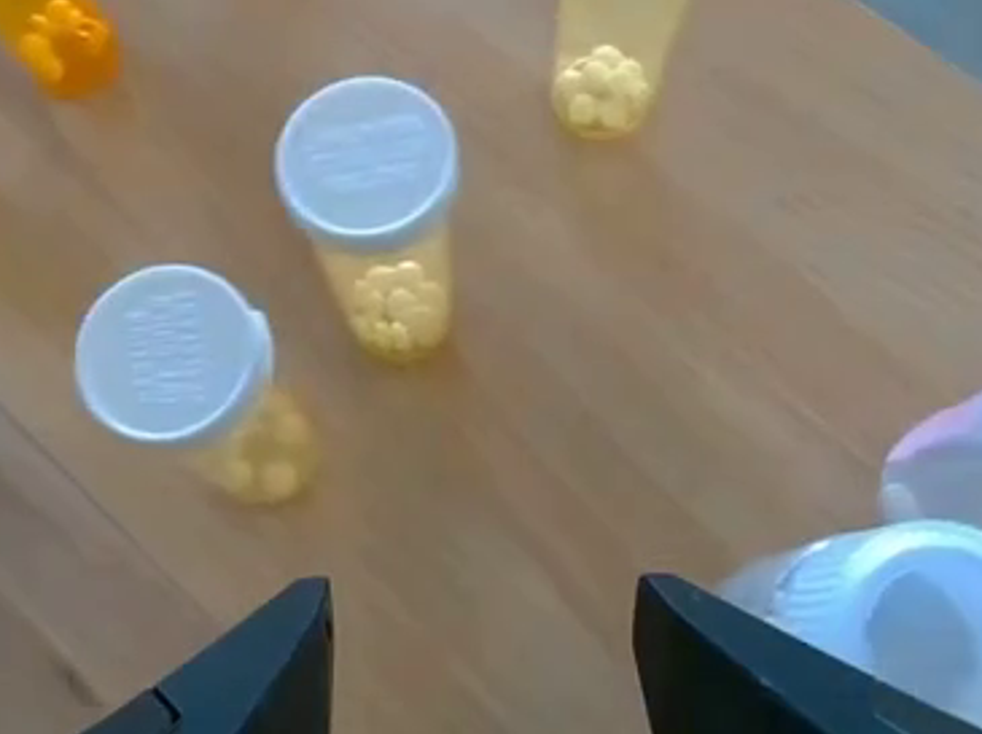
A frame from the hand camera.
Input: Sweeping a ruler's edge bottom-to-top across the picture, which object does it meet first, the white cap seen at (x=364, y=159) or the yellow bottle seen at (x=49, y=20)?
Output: The white cap.
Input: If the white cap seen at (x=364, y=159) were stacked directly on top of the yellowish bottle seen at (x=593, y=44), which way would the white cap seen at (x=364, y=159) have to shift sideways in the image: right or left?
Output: Right.
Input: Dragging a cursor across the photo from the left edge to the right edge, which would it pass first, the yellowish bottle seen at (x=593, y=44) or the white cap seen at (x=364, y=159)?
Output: The white cap.
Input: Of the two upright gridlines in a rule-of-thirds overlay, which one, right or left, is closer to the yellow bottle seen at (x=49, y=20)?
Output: Left.
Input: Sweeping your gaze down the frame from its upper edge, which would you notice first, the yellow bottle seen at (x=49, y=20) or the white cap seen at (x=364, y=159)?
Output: The yellow bottle.
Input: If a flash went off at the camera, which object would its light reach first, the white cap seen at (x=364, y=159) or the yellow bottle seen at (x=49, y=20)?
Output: The white cap.
